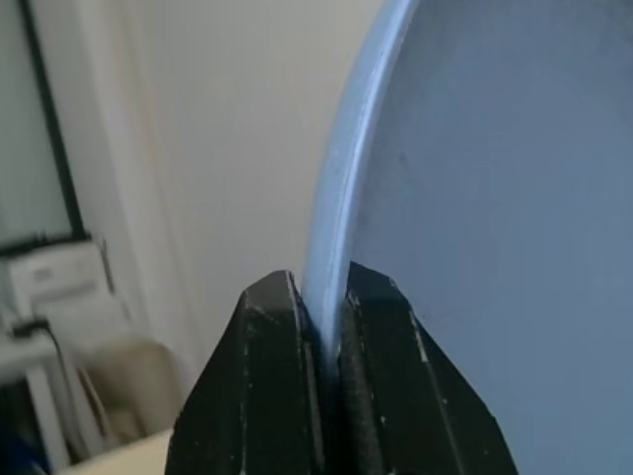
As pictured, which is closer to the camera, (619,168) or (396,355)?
(396,355)

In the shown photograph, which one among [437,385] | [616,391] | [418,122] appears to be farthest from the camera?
[616,391]

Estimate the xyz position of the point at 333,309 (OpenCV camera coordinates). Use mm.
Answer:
(2, 9, 76)

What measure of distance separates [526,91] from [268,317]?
3.74 inches

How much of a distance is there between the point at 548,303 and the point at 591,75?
0.056m

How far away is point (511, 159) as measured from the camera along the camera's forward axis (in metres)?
0.140

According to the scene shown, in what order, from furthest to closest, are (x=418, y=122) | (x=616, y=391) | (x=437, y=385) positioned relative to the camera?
(x=616, y=391), (x=418, y=122), (x=437, y=385)

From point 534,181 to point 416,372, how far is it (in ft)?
0.295

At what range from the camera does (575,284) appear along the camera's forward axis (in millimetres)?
158

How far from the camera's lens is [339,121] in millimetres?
86

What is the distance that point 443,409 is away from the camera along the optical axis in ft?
0.218

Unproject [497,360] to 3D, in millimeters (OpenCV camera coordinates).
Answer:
(38, 26, 136)

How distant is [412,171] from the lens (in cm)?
11.8

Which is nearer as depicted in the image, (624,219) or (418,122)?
(418,122)

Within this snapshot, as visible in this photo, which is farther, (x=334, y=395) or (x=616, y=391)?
(x=616, y=391)

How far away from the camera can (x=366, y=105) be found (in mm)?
80

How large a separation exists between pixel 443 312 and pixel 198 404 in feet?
0.225

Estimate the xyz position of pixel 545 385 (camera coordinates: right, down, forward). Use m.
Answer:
(0.053, 0.034, 0.149)

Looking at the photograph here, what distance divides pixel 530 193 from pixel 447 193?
0.097ft

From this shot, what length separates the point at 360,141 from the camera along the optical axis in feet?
0.259

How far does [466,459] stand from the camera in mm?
64

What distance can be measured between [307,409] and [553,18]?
0.376 ft

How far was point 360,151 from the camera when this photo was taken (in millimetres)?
79
